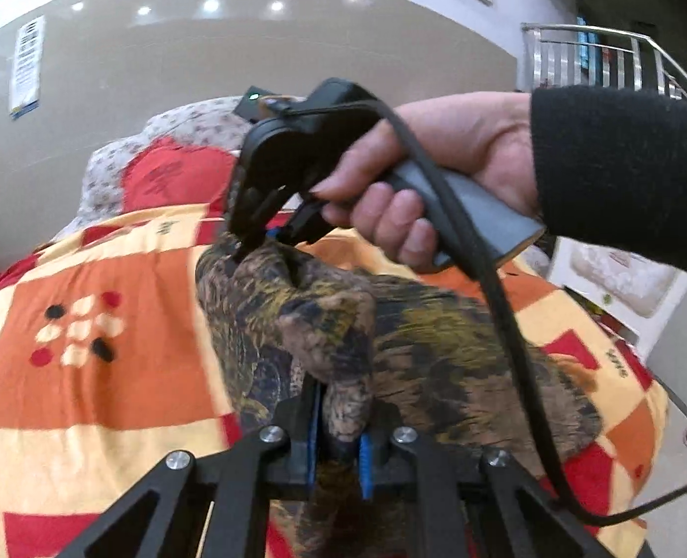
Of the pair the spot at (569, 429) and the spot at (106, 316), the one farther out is the spot at (106, 316).
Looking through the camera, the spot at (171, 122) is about 80 cm away.
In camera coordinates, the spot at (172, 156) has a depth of 72 cm.
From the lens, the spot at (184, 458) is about 6 cm away.
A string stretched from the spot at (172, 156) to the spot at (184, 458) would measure 89 cm.
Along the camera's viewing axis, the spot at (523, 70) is 158 cm out.
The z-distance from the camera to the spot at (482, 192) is 15 cm.
